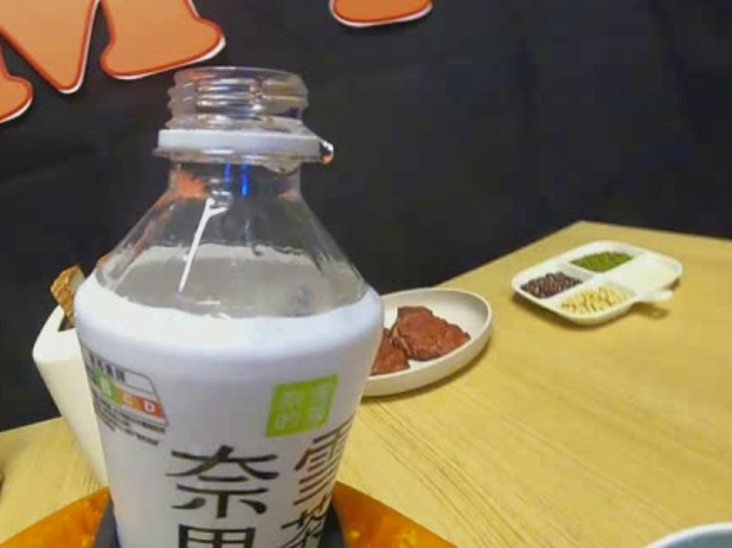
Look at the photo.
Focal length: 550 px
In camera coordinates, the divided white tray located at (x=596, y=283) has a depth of 21.7 in.
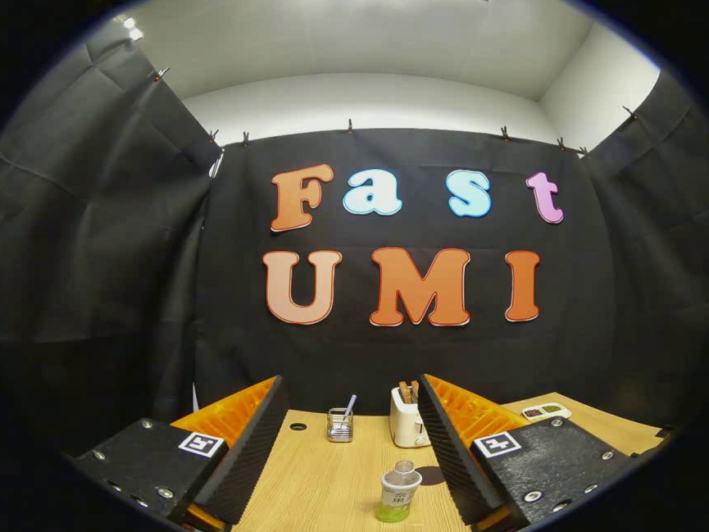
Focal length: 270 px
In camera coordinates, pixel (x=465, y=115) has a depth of 72.7 in.
